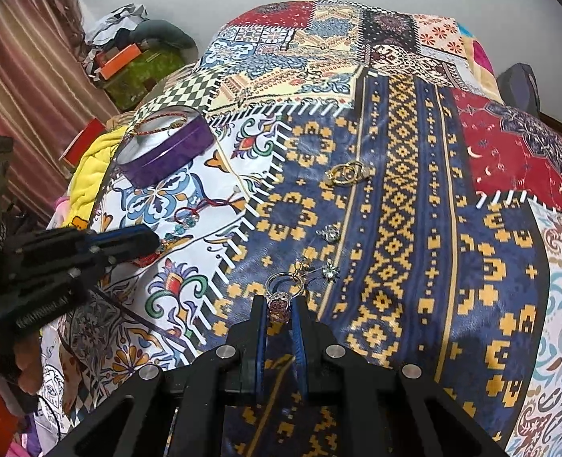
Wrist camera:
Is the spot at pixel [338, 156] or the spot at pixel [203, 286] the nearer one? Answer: the spot at pixel [203, 286]
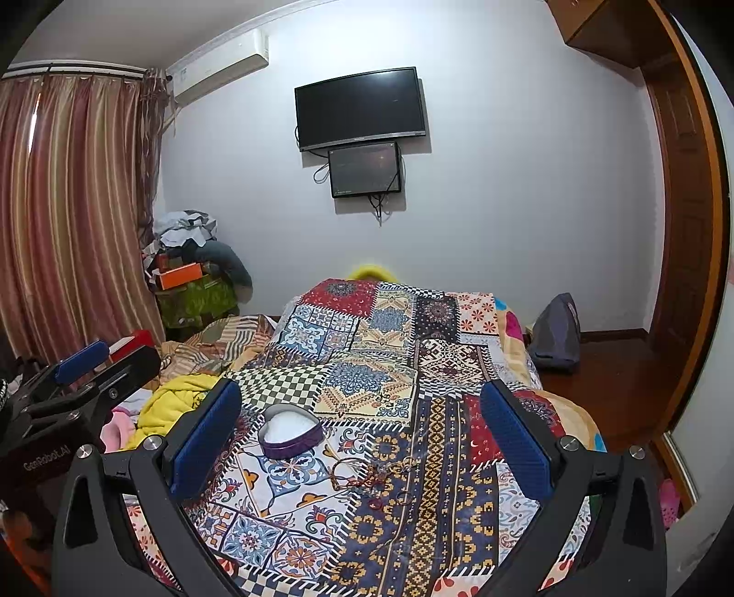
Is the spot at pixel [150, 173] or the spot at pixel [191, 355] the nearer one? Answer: the spot at pixel [191, 355]
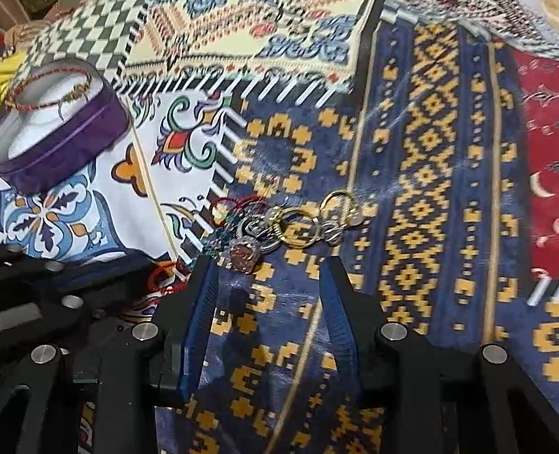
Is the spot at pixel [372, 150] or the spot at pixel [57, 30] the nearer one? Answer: the spot at pixel [372, 150]
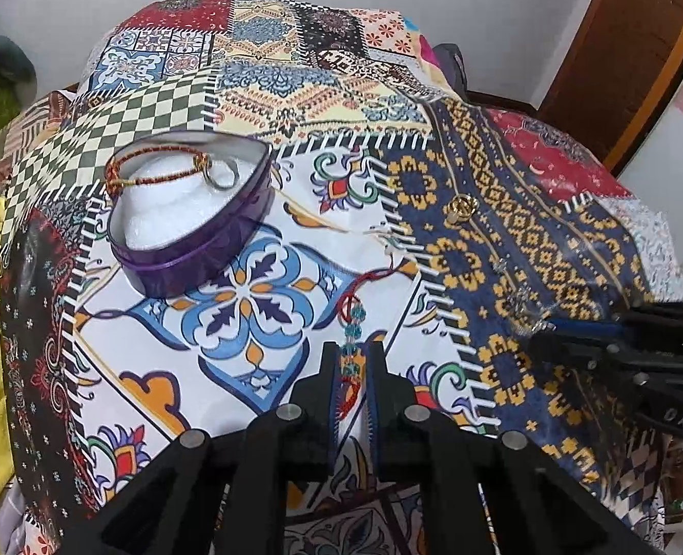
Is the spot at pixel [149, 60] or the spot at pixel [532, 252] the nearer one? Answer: the spot at pixel [532, 252]
